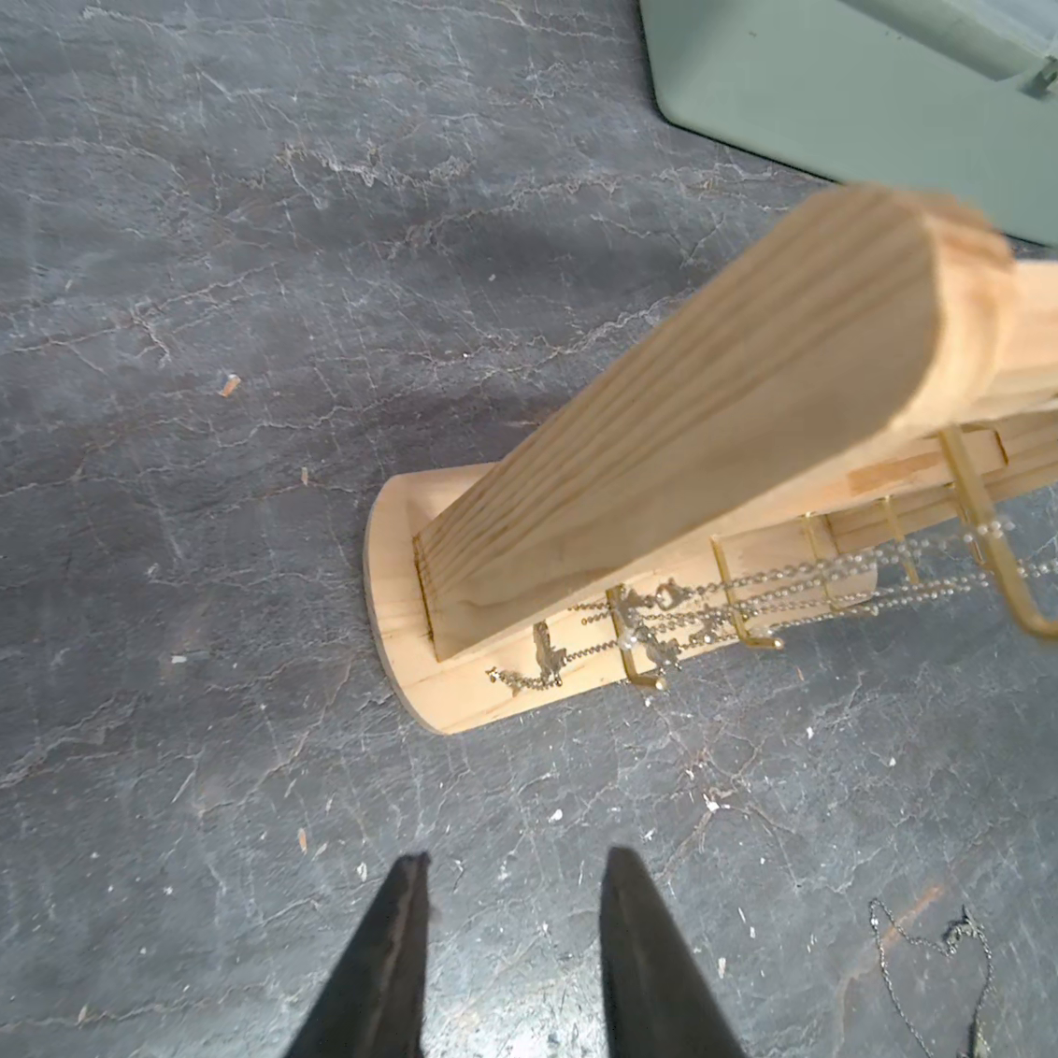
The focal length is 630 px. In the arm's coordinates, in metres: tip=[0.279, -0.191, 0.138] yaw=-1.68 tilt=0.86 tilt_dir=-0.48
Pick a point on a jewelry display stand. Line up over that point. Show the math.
Jewelry display stand: at (888, 376)
Going straight down, the gripper lands at: (366, 826)
Offset right in the picture ≈ 0.015 m
Offset up in the picture ≈ 0.052 m
Picture right, in the arm's axes = (cos(yaw), sin(yaw)) = (cos(-1.68), sin(-1.68)) = (-0.109, -0.994)
Picture up, in the arm's axes = (-sin(yaw), cos(yaw)) = (0.994, -0.109)
Move = offset right × picture right + offset up × picture up = 0.015 × (-0.109, -0.994) + 0.052 × (0.994, -0.109) = (0.050, -0.021) m
New position = tip + move = (0.279, -0.191) + (0.050, -0.021) = (0.329, -0.212) m
Length of the move = √(0.050² + (-0.021)²) = 0.054 m
Lined up before the move (within 0.02 m)? 0.054 ≥ 0.02, so no
